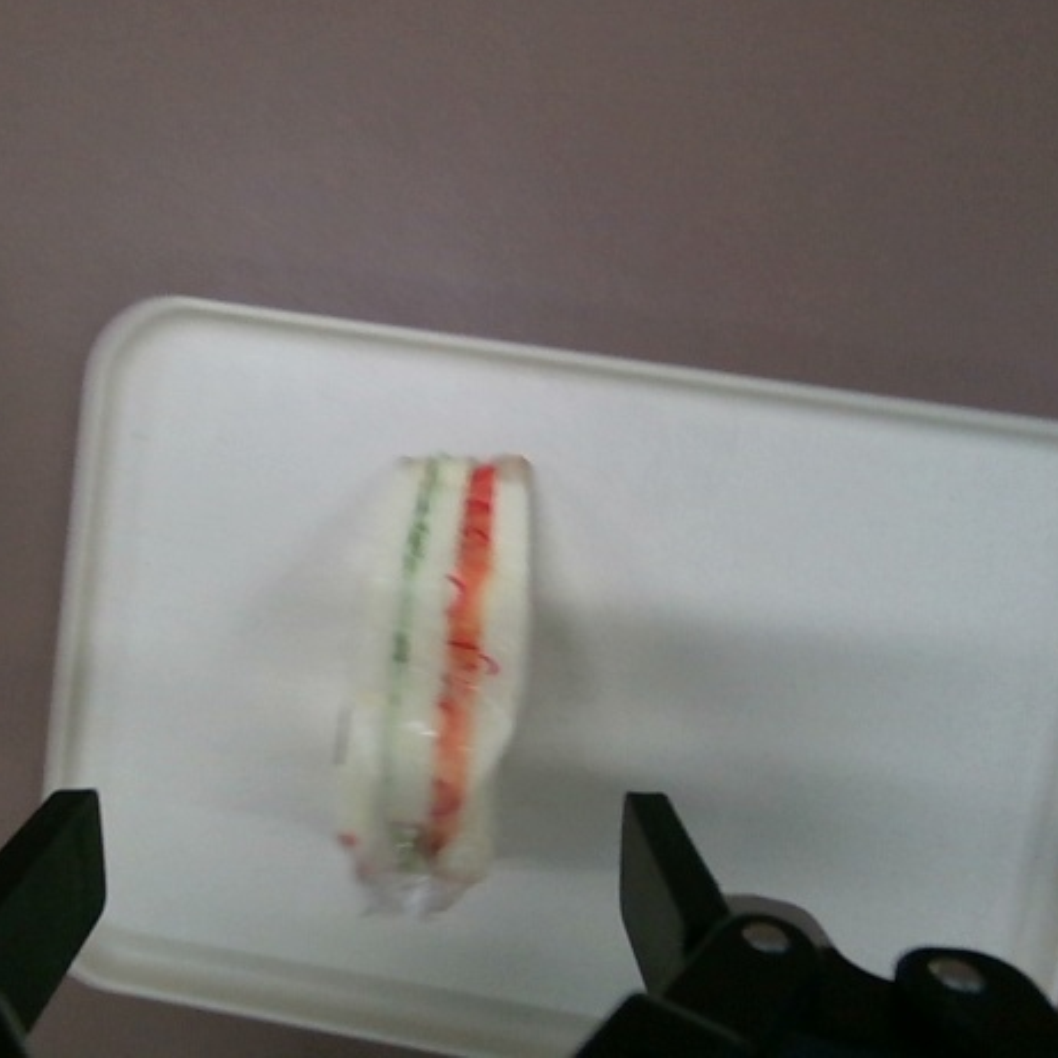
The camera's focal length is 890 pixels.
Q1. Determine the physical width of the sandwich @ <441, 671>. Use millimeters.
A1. Roughly 53 millimeters.

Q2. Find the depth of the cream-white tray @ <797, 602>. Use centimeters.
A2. The camera is 32.1 centimeters from the cream-white tray @ <797, 602>.

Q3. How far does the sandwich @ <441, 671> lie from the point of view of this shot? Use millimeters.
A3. It's 263 millimeters away.

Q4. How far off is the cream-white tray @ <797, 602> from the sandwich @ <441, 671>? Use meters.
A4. Approximately 0.142 meters.

